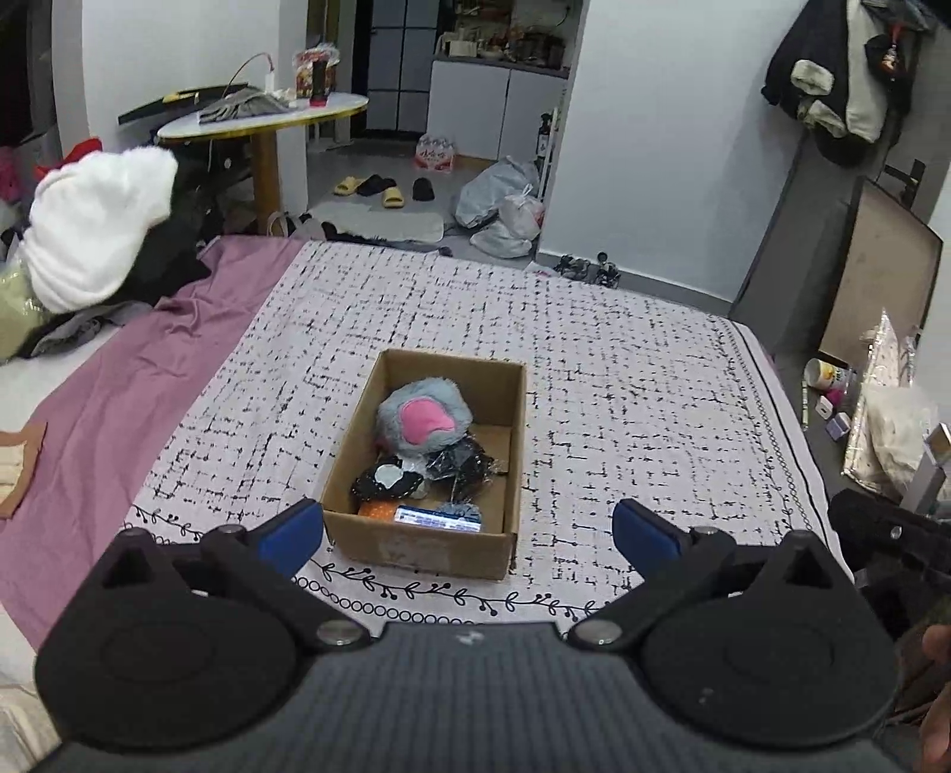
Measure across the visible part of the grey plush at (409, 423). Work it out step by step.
Real size ≈ 8.9 cm
Opposite edges: (380, 438), (462, 399)
Apparent size = √((462 − 380)² + (438 − 399)²) = 91 px
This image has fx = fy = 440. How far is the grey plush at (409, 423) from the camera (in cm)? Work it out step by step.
Depth = focal length × real size / apparent size = 440 × 8.9 / 91 = 43.0 cm
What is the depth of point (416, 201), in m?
2.08
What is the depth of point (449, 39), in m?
2.14
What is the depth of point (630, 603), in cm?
6.6
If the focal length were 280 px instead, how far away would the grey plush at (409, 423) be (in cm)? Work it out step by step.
Depth = focal length × real size / apparent size = 280 × 8.9 / 91 = 27.4 cm
